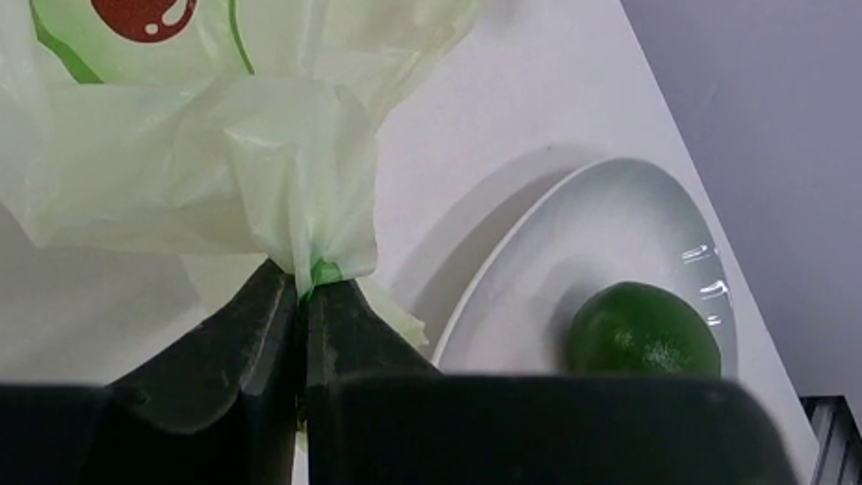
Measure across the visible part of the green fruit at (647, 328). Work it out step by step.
True span ~ 6.3 cm
Edge pixels: (571, 326), (711, 331)
Span in pixels = sqrt((711 - 571)**2 + (331 - 326)**2) = 140 px
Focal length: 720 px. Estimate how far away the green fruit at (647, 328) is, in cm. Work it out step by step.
Depth = focal length * true span / span in pixels = 720 * 6.3 / 140 = 32.4 cm
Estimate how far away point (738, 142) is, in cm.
53.8
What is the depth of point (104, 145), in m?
0.14
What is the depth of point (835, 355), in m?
0.56
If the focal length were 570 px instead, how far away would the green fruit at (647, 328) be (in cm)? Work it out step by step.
Depth = focal length * true span / span in pixels = 570 * 6.3 / 140 = 25.6 cm
